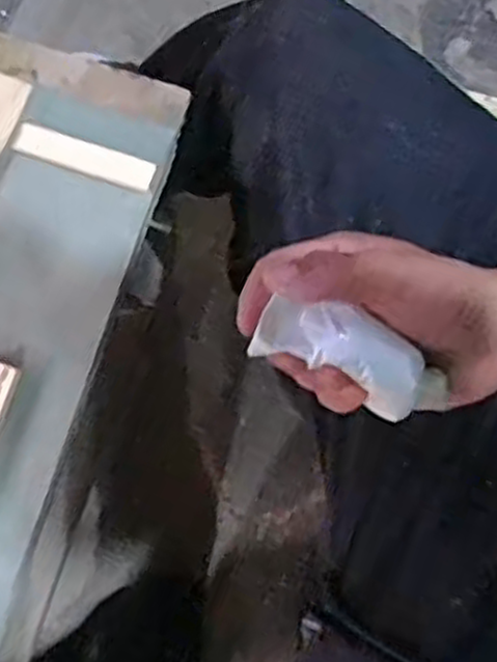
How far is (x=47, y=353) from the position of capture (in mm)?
481

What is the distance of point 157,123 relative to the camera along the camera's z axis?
474 millimetres

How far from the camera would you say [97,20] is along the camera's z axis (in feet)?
3.218

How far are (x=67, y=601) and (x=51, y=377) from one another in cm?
54.3

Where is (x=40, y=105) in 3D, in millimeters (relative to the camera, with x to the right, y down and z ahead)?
(-131, -143, 474)

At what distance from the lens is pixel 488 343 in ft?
1.258

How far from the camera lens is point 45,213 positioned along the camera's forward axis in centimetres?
48.1

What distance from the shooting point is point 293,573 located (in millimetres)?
953

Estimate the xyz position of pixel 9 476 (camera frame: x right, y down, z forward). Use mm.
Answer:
(-142, 83, 479)

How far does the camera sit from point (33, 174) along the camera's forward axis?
1.563 ft

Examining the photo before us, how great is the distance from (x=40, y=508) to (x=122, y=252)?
6.20 inches

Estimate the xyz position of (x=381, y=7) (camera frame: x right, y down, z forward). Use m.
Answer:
(0.171, -0.419, 0.967)

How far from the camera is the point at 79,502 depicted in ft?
3.130

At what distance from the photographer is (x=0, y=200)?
1.561 ft
